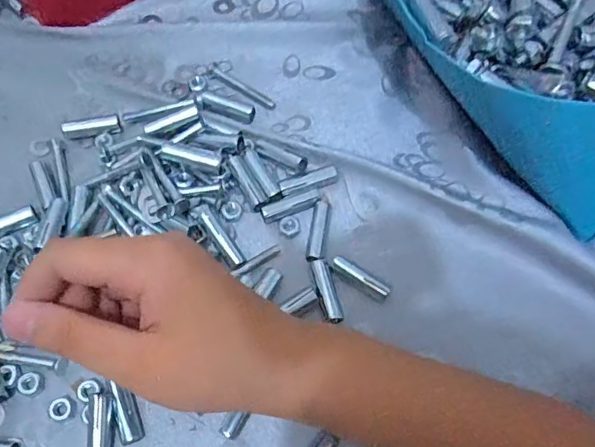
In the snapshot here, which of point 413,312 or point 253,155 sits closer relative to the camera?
point 413,312

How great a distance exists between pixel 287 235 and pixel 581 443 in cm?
19.7

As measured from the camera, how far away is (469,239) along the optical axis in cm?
30.8

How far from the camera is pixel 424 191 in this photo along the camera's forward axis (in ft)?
1.043

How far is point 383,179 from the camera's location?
0.326 m

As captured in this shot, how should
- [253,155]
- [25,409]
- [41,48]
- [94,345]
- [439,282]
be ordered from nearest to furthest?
[94,345], [25,409], [439,282], [253,155], [41,48]

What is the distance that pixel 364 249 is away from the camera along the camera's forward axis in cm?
31.1

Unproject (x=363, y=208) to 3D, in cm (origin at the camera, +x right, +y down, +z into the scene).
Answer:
(4.2, -0.8, 32.5)

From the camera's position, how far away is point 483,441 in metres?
0.255

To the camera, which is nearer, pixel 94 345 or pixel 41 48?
pixel 94 345

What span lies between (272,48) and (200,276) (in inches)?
10.09

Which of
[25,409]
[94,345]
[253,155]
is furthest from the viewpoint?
[253,155]

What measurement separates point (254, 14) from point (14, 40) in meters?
0.185

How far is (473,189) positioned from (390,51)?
12.7 cm

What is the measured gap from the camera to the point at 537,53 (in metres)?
0.286

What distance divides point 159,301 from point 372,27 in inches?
11.87

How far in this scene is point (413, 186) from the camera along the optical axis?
0.321 metres

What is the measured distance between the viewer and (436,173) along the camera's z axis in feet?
1.114

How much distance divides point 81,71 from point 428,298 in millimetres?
296

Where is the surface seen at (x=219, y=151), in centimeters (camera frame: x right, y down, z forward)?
(-5.2, -4.5, 32.5)

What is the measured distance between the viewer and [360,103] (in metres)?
0.370

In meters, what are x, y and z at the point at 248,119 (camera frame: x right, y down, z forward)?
(-0.035, -0.070, 0.353)

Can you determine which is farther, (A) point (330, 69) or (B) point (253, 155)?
(A) point (330, 69)
